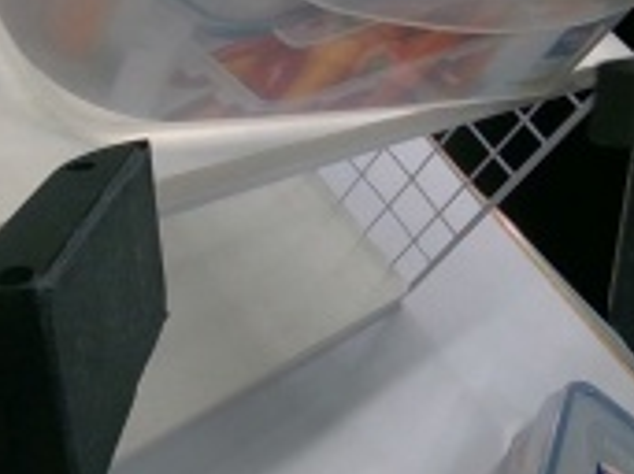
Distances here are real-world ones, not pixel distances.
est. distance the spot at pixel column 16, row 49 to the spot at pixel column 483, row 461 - 35 centimetres
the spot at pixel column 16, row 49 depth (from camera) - 17 centimetres
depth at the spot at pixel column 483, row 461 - 44 centimetres
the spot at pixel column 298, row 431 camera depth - 39 centimetres
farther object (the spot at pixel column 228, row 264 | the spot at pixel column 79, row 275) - The spot at pixel column 228, row 264
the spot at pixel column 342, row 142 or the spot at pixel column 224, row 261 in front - The spot at pixel column 342, row 142
